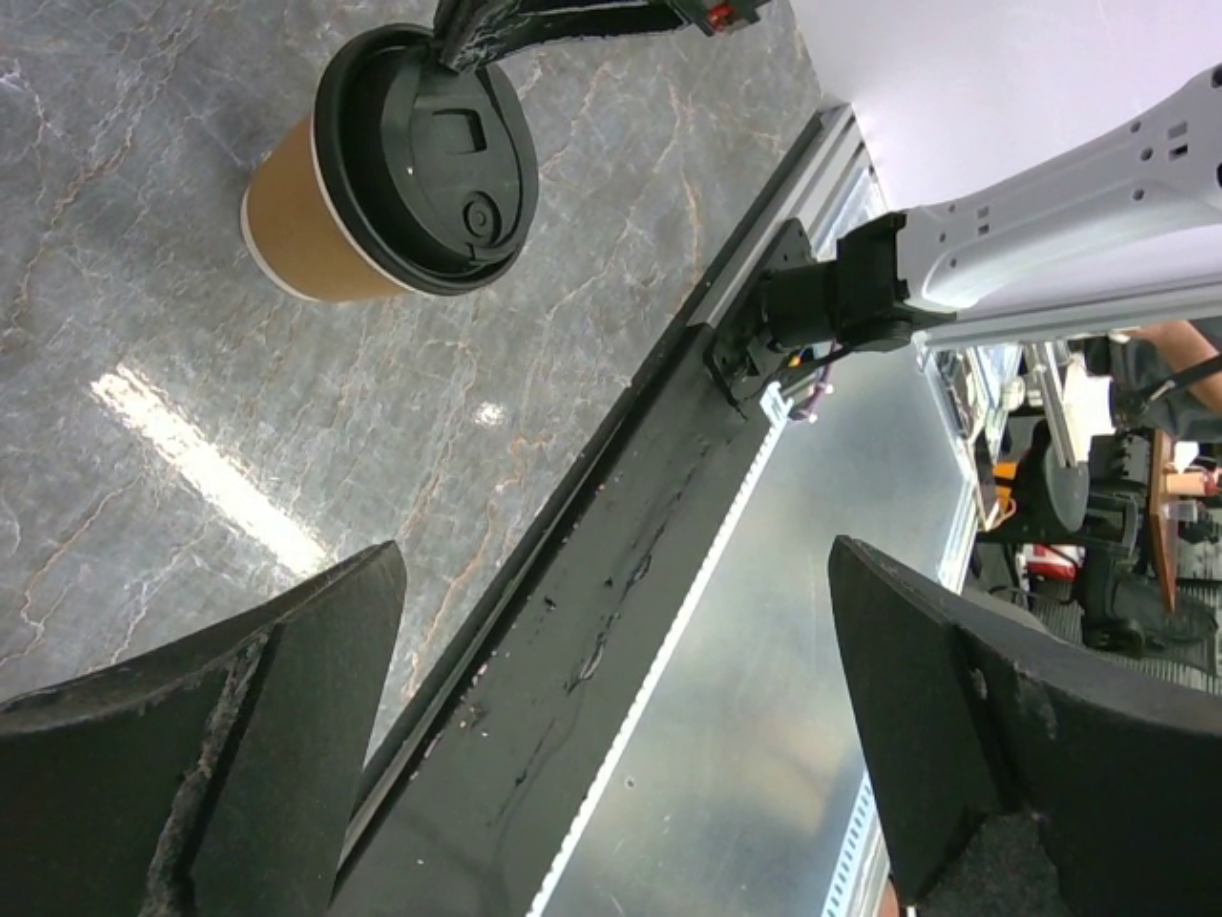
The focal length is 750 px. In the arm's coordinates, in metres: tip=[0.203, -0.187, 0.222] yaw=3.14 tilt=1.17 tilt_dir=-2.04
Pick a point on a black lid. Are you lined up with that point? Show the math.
Black lid: pixel (426, 151)
Where the gripper would land if lowered vertically: (222, 542)
Gap right in the image ≈ 0.021 m
Gap up in the image ≈ 0.130 m
Image right, in the arm's axes = (cos(yaw), sin(yaw)) = (cos(3.14), sin(3.14)) = (-1.000, 0.002)
Image up, in the arm's axes = (-sin(yaw), cos(yaw)) = (-0.002, -1.000)
Move = gap right × image right + gap up × image up = 0.021 × (-1.000, 0.002) + 0.130 × (-0.002, -1.000) = (-0.021, -0.130) m
Goal = tip + move = (0.203, -0.187) + (-0.021, -0.130) = (0.182, -0.317) m
Distance to move = √((-0.021)² + (-0.130)²) = 0.132 m
Lined up (within 0.02 m)? 0.132 ≥ 0.02, so no
